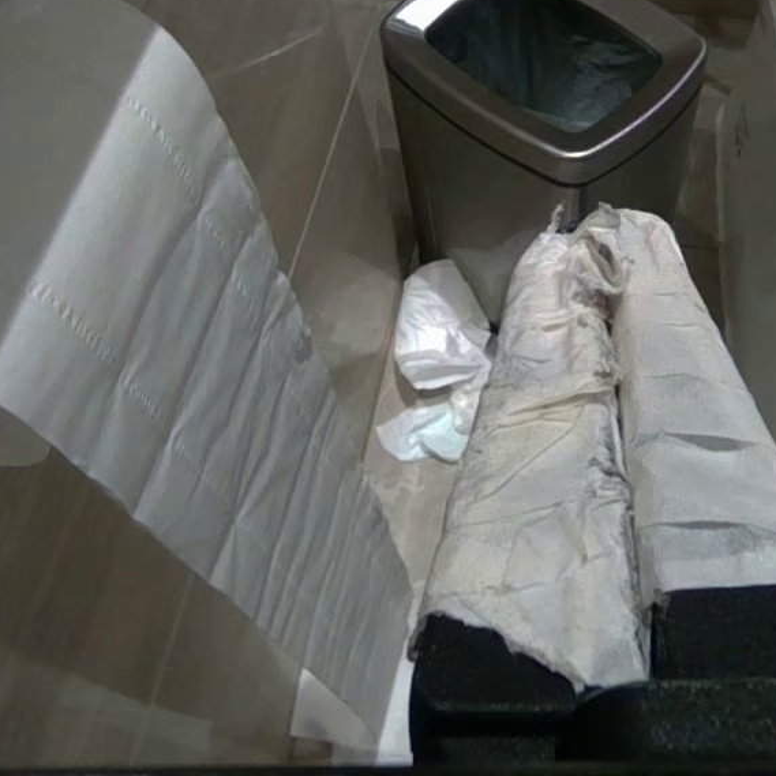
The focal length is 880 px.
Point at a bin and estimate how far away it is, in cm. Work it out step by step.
Position in the image: (544, 68)
Edges: (407, 183), (678, 22)
Size in pixels = √((678 - 407)² + (183 - 22)²) = 315 px
Actual size ≈ 26.4 cm
Distance = focal length × actual size / size in pixels = 880 × 26.4 / 315 = 73.8 cm
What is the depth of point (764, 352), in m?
0.677
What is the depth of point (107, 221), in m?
0.193
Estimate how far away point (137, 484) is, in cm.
21.7
